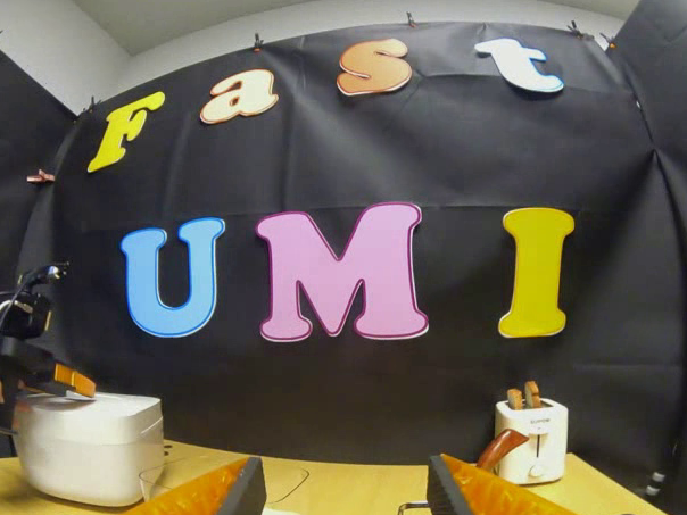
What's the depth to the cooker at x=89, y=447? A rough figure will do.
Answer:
35 centimeters
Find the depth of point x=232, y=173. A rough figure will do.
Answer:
85 centimeters
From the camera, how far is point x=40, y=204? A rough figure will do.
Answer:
96 centimeters
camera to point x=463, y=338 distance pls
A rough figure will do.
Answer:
69 centimeters
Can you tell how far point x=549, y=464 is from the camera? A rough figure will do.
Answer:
45 centimeters
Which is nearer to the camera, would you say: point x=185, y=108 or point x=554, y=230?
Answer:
point x=554, y=230
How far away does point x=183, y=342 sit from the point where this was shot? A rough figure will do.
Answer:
78 centimeters
